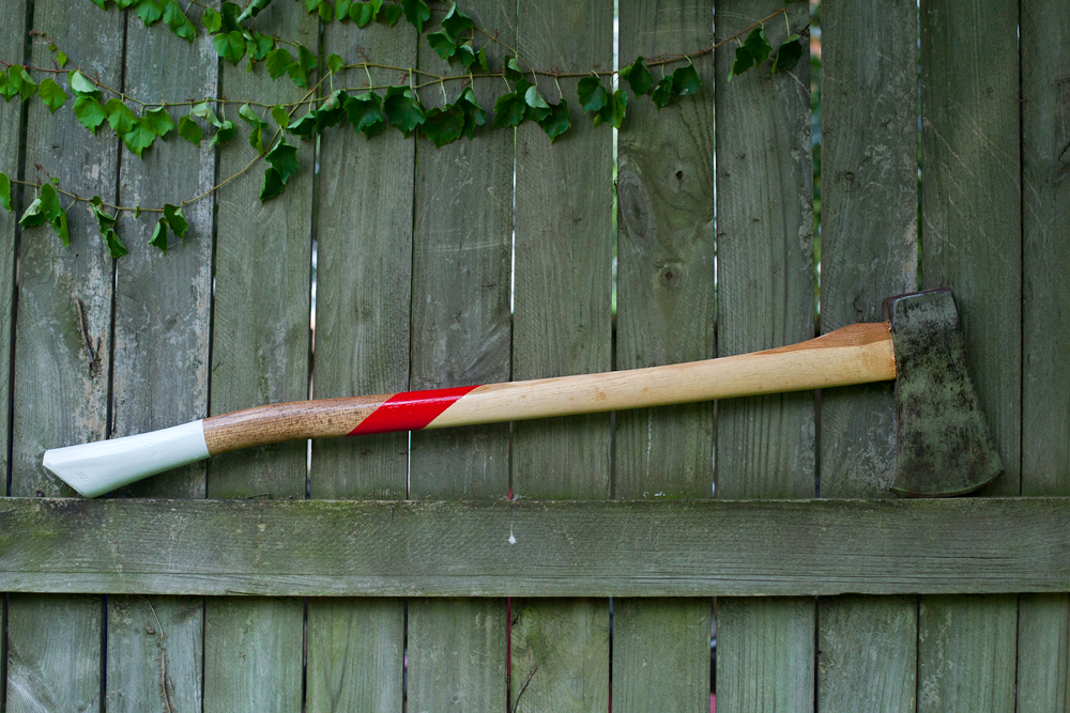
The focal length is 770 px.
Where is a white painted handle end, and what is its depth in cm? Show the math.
Position in the image: (125, 458)
Opposite edges: (52, 473), (204, 443)
Size in pixels = sqrt((204 - 52)^2 + (473 - 443)^2) = 155 px
Actual size ≈ 14.5 cm
Distance = focal length * actual size / size in pixels = 770 * 14.5 / 155 = 72.0 cm
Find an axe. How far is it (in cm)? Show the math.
Position in the image: (801, 366)
Opposite edges: (44, 462), (968, 378)
Size in pixels = sqrt((968 - 44)^2 + (462 - 378)^2) = 928 px
Actual size ≈ 86.2 cm
Distance = focal length * actual size / size in pixels = 770 * 86.2 / 928 = 71.5 cm
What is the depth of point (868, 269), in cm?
76.1
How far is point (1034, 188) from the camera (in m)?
0.763
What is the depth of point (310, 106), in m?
0.777
